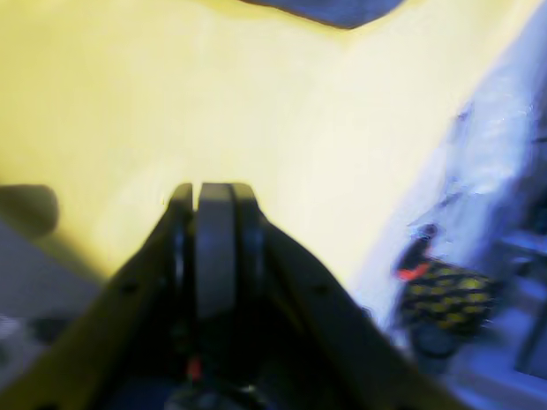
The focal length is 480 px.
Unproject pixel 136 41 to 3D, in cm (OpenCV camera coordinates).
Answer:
(-5.1, -6.0, 17.8)

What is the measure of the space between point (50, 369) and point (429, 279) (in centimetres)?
56.3

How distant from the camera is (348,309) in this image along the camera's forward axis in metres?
0.079

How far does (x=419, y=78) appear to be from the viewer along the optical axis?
0.404 m

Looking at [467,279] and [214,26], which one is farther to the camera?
[467,279]

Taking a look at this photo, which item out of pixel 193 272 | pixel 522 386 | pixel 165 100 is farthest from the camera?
pixel 522 386

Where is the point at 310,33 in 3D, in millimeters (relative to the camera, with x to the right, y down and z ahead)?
(19, -90, 267)

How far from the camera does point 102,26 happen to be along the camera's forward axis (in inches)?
6.50

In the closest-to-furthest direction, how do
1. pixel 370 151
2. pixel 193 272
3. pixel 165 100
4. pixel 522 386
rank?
pixel 193 272, pixel 165 100, pixel 370 151, pixel 522 386

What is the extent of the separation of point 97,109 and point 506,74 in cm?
50.2

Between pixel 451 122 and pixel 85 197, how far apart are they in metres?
0.419

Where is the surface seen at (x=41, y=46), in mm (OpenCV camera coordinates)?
(-74, -50, 150)

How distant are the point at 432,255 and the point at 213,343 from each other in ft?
1.844

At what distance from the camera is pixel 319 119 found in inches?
11.93

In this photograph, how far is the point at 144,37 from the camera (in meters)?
0.181

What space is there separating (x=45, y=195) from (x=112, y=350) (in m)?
0.119

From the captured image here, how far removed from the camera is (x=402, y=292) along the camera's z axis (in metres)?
0.564

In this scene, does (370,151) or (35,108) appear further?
(370,151)

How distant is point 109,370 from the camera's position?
0.205 feet

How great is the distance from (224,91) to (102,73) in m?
0.067

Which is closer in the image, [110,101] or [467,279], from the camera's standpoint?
[110,101]

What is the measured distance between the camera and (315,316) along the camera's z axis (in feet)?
0.248

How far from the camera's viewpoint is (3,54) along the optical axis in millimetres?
141
